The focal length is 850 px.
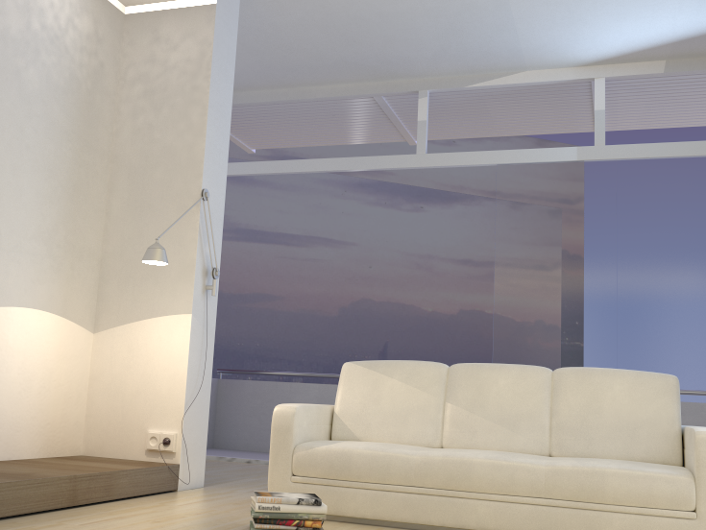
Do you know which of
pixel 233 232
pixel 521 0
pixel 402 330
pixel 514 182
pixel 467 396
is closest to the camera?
pixel 467 396

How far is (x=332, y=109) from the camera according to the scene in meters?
8.58

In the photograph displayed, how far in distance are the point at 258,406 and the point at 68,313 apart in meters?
4.04

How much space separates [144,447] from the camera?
526 centimetres

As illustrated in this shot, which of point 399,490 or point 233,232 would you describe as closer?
point 399,490

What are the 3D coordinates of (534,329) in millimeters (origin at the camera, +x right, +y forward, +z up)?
(1523, 7263, -545)

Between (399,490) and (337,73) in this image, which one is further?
(337,73)

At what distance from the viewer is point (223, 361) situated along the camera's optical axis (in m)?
11.8

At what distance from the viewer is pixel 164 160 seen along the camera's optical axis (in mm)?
5571

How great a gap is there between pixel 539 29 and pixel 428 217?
6.72 metres

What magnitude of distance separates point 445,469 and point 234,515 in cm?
108

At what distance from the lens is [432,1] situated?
6.39 metres

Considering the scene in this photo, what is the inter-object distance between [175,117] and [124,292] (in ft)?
3.95

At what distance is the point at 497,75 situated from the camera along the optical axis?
25.3 feet

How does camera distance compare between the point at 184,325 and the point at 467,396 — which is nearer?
the point at 467,396

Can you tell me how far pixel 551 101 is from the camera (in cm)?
812

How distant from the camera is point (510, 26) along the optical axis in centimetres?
676

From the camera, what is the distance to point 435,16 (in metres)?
6.64

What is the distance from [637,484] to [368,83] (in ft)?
16.7

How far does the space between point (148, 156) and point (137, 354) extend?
1.32 metres

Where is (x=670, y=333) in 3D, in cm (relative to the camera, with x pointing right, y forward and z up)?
(253, 695, -55)

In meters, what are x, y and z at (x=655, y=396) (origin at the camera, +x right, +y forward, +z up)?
(1.57, 4.53, -0.68)

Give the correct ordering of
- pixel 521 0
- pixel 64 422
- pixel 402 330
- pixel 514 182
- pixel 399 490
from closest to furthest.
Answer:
1. pixel 399 490
2. pixel 64 422
3. pixel 521 0
4. pixel 514 182
5. pixel 402 330
